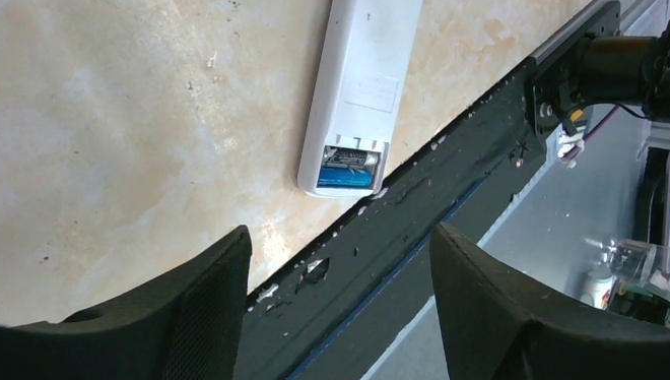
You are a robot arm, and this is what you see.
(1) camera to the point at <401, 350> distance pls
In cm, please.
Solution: Close to 33.8 cm.
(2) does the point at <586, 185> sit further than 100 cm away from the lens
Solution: No.
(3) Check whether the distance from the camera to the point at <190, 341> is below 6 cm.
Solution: No.
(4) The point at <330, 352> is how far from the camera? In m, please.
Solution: It's roughly 0.278 m from the lens.
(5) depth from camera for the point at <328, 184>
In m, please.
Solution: It's about 0.227 m away.
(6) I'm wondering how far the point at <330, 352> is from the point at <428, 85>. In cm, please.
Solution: Around 18.2 cm.
